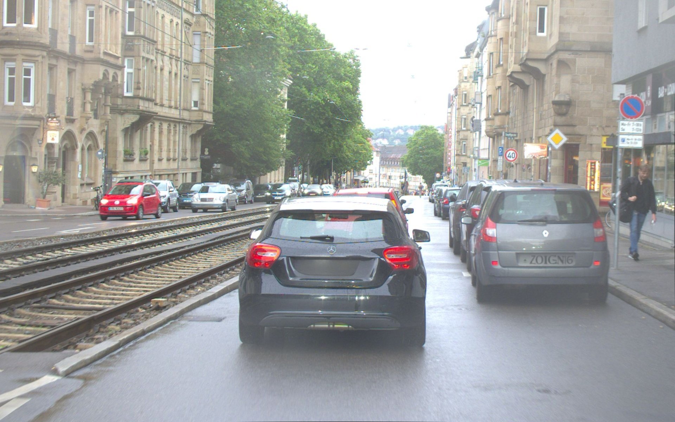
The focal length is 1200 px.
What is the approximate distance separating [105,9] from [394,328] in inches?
2085

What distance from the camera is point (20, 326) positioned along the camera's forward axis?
45.1 ft

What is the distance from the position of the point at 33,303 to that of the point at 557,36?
1727 inches

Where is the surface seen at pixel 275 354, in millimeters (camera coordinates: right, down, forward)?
(-539, 1322, 10830)

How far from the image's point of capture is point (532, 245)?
15.4m

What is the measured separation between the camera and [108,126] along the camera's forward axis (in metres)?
64.4

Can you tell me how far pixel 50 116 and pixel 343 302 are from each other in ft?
147

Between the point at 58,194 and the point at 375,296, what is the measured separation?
156 ft

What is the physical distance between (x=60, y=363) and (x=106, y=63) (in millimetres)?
52431

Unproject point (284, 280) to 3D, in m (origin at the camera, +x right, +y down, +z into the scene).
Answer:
(-0.45, 0.65, 10.71)

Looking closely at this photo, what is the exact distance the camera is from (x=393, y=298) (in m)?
10.7

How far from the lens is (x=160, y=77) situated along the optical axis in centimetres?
7178

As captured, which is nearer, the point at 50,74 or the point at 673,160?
the point at 673,160

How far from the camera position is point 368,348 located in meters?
10.7

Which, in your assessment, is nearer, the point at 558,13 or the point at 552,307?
the point at 552,307

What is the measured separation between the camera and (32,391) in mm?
8816

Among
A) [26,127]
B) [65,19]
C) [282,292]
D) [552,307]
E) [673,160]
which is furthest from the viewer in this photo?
[65,19]

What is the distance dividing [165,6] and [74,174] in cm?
2073

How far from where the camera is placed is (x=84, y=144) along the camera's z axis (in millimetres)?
60800

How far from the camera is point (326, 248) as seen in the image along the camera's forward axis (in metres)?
10.7

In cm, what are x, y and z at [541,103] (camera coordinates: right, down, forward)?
(1103, -551, 6454)

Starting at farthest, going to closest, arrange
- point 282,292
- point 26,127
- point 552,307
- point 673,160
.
point 26,127 > point 673,160 > point 552,307 > point 282,292

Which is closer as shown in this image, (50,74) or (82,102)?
(50,74)
